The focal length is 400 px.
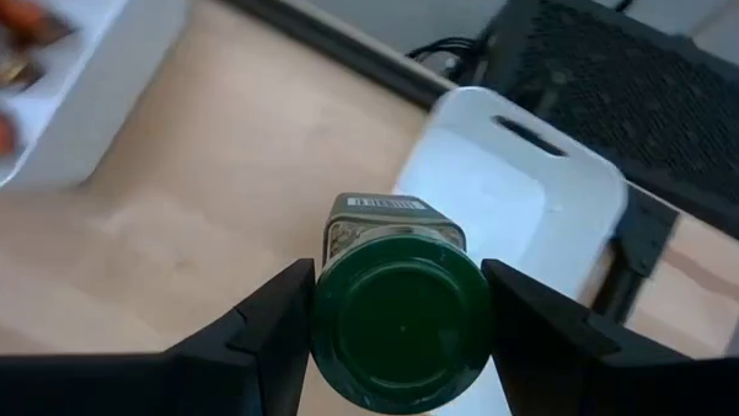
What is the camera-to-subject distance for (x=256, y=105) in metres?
0.32

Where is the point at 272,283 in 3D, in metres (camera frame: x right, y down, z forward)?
(-0.021, 0.016, 0.086)

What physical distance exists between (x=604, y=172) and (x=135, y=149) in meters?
0.34

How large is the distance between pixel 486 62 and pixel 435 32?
591mm

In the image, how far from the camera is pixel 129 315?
30.8cm

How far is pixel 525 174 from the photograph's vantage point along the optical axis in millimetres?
334

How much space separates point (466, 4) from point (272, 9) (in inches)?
42.61

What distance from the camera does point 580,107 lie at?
2.107 ft

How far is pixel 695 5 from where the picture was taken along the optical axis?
4.214 feet

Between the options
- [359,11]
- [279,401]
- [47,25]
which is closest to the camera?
[279,401]

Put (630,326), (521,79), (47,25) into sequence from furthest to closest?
(521,79) → (630,326) → (47,25)

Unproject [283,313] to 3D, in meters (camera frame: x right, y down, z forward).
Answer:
(-0.016, 0.019, 0.073)

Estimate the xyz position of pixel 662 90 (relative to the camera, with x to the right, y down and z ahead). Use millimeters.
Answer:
(480, -193, 656)

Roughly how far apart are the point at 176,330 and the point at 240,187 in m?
0.12

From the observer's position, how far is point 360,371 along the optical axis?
0.294 feet

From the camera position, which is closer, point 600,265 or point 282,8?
point 282,8

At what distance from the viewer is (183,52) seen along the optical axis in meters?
0.31

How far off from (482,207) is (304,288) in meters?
0.27

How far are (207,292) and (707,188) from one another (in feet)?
2.54

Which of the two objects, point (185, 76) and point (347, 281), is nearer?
point (347, 281)

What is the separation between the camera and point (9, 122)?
291 mm

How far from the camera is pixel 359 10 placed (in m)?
1.18

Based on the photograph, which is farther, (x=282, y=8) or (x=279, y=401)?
(x=282, y=8)
